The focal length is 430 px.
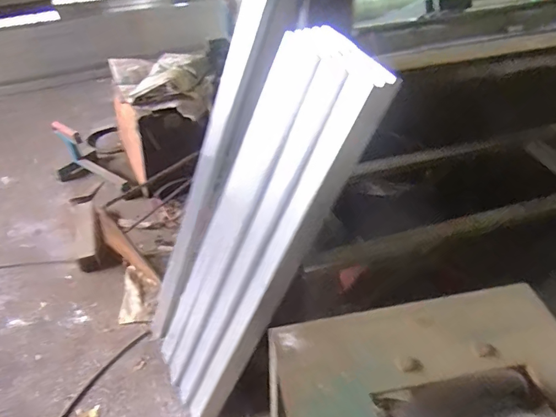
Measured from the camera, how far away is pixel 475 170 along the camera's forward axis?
4.575ft

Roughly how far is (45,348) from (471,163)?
5.089 feet

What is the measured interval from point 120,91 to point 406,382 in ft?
5.048

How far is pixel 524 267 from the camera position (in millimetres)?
1445

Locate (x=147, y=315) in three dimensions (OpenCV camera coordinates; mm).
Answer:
(-472, 388, 1556)

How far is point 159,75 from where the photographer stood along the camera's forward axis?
1.842 metres

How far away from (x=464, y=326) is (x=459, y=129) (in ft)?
3.186

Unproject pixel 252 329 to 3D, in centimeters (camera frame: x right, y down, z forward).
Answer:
(-6.8, 31.7, 113.8)

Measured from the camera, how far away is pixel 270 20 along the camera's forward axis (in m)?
1.030

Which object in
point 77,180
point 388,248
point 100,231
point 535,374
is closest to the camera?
point 535,374

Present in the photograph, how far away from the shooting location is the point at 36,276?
1681 mm

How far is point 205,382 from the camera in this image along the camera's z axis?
4.181ft

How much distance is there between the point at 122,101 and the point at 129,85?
0.311ft

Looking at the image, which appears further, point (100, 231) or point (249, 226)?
point (100, 231)

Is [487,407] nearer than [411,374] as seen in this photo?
Yes

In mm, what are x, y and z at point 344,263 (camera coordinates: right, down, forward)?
(152, 126, 1003)

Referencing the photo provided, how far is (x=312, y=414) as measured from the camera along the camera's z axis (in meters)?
0.647

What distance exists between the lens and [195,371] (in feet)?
4.308

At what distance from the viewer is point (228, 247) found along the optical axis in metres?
1.123

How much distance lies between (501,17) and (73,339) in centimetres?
262.3

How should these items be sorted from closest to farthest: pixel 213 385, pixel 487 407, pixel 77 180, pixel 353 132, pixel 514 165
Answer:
pixel 487 407, pixel 353 132, pixel 213 385, pixel 514 165, pixel 77 180

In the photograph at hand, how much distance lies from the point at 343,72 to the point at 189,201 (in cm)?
68.0

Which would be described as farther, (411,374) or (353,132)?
(353,132)
